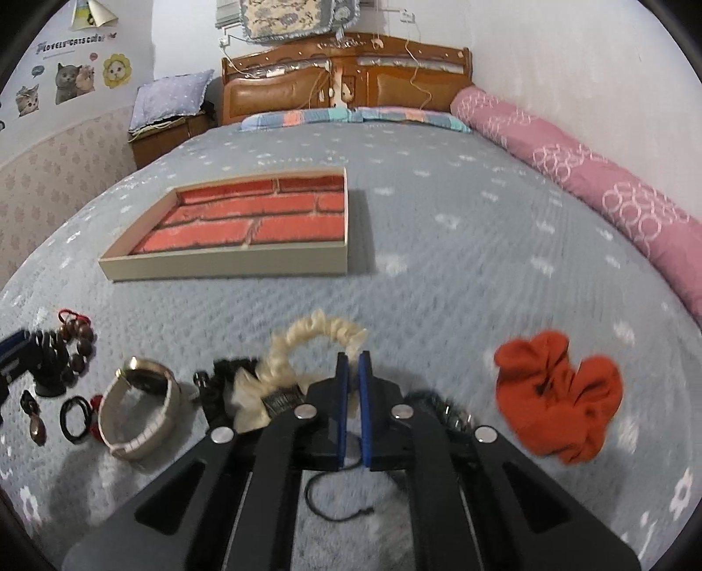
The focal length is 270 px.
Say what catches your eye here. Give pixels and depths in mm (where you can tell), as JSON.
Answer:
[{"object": "cream scrunchie", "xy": [303, 346]}, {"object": "tray", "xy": [228, 265], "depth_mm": 254}, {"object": "bed", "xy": [438, 272], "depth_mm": 262}]

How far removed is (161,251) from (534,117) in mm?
1406

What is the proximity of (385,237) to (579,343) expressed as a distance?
246 mm

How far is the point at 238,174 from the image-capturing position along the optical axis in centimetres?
55.2

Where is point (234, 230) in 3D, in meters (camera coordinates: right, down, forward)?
(-0.157, -0.077, 0.331)

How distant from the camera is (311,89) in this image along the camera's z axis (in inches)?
55.68

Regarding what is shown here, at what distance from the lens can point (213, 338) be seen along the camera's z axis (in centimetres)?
20.1

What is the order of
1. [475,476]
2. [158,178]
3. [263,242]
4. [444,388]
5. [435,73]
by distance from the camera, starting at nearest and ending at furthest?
[475,476] < [444,388] < [263,242] < [158,178] < [435,73]

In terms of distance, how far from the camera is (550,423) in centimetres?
11.0

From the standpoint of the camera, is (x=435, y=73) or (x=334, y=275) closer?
(x=334, y=275)

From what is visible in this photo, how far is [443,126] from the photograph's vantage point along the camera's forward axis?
120.9cm

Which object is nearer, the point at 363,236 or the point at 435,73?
the point at 363,236

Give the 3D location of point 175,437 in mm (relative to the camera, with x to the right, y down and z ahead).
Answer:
(-120, 102, 134)

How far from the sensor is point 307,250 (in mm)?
248

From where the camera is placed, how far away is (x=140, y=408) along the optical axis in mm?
144

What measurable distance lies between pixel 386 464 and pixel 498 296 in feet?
0.715

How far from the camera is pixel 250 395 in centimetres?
14.4

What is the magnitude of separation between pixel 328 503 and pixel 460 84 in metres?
2.089
